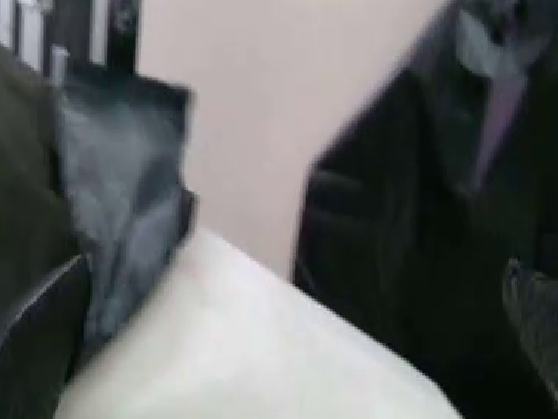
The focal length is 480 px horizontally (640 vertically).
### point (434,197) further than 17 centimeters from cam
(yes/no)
yes

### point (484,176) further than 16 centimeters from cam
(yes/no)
yes

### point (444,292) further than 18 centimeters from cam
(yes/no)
yes

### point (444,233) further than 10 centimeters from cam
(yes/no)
yes

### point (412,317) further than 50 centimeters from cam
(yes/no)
no

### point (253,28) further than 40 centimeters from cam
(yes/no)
yes

